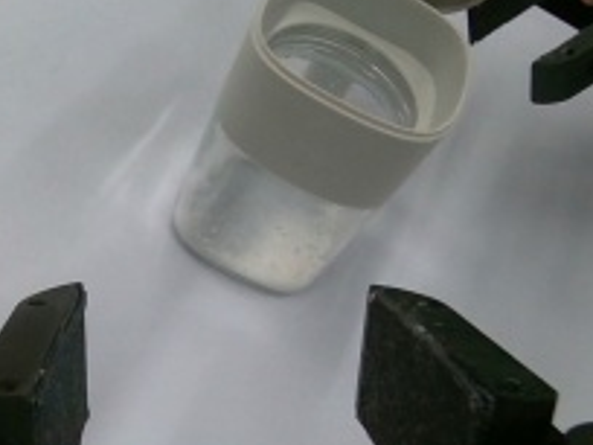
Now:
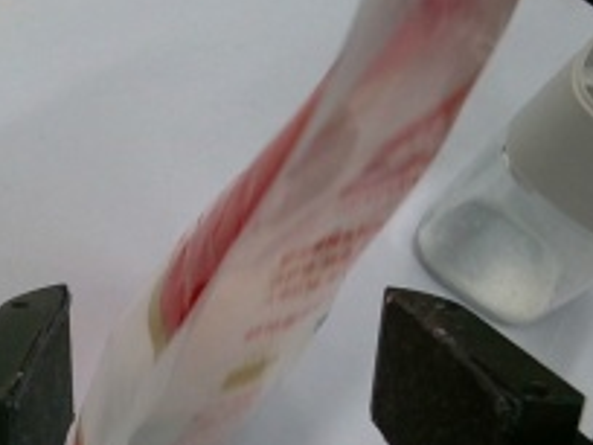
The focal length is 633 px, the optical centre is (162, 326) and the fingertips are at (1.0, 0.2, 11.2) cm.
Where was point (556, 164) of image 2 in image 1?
[270, 136]
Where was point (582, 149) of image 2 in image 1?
[289, 117]
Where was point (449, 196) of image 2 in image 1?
[193, 171]
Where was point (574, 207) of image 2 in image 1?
[294, 174]
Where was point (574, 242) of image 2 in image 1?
[308, 208]
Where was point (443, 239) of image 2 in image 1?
[199, 215]
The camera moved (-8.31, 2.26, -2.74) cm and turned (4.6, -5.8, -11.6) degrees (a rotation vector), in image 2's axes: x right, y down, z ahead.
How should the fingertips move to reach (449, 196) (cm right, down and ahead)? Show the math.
In image 1: (193, 171)
Lens distortion: small
Corrected for the turn = (193, 171) rotated by (-4.6, 5.8, 11.6) degrees = (282, 238)
Disparity in x = 282 - 449 = -167 px
Pixels from centre = 282 - 162 = 120 px
Depth = (focal length * move right - pixels from centre * move ahead) / disparity = (633 * (-8.31) - 120 * (-2.74)) / (-167) = (-5260.23 - (-328.8)) / (-167) = -4931.43 / (-167) = 29.5 cm
Right of the camera = (x - centre x) * depth / focal length = (449 - 162) * 29.5 / 633 = 13.4 cm
Down from the camera = (y - centre y) * depth / focal length = (196 - 326) * 29.5 / 633 = -6.1 cm
From the fingertips = (right, down, depth) - fingertips = (13.4, -6.1, 29.5) - (1.0, 0.2, 11.2) = (12.4, -6.3, 18.3) cm
Between the fingers? no
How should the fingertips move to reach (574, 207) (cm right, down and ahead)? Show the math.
In image 1: (294, 174)
Lens distortion: small
Corrected for the turn = (294, 174) rotated by (-4.6, 5.8, 11.6) degrees = (383, 259)
Disparity in x = 383 - 574 = -191 px
Pixels from centre = 383 - 162 = 221 px
Depth = (focal length * move right - pixels from centre * move ahead) / disparity = (633 * (-8.31) - 221 * (-2.74)) / (-191) = (-5260.23 - (-605.54)) / (-191) = -4654.69 / (-191) = 24.4 cm
Right of the camera: about 16.1 cm
Down from the camera: about -4.6 cm
From the fingertips = (right, down, depth) - fingertips = (16.1, -4.6, 24.4) - (1.0, 0.2, 11.2) = (15.1, -4.8, 13.2) cm
Between the fingers? no
